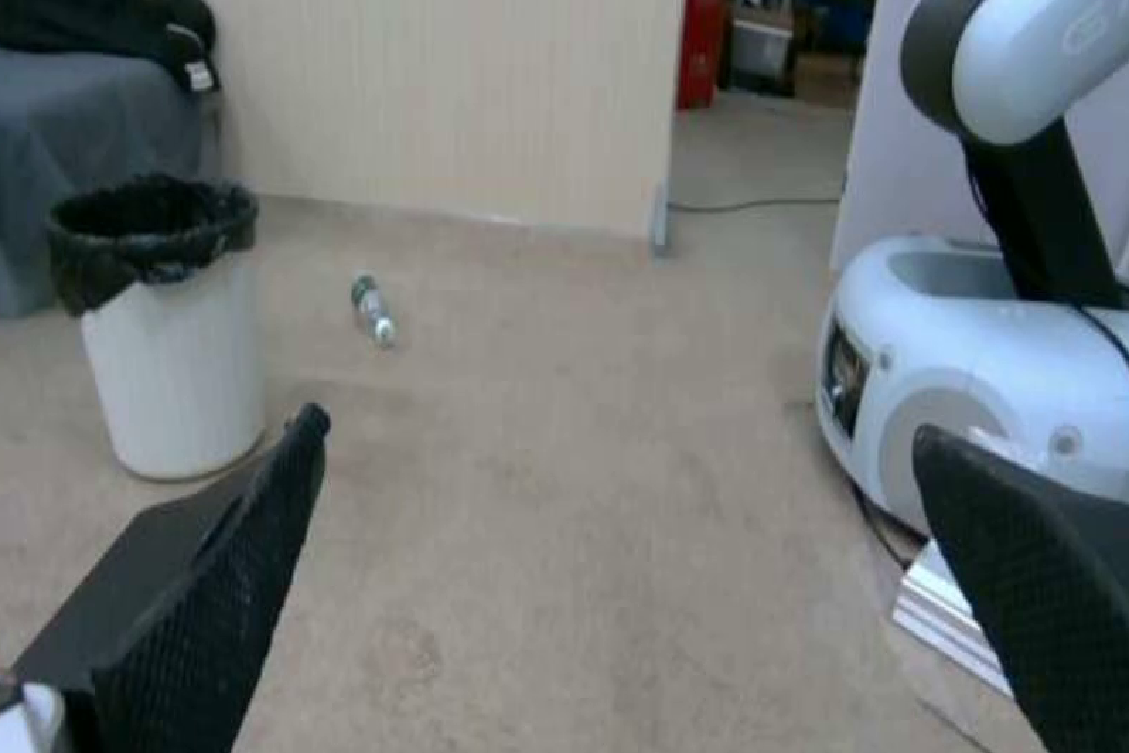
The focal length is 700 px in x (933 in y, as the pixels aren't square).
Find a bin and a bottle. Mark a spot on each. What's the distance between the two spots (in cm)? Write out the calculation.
Bin: at (153, 271), depth ≈ 81.2 cm
Bottle: at (369, 306), depth ≈ 131.6 cm
Difference in the image plane ≈ 12.2 cm
Depth difference = 131.6 - 81.2 = 50.4 cm
Total distance = √(difference in the image plane² + depth difference²) = √(12.2² + 50.4²) = 51.9 cm
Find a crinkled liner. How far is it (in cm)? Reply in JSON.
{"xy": [115, 249], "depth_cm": 79.4}
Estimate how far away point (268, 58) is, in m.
1.807
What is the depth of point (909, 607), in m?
0.812
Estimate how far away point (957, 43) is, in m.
0.805
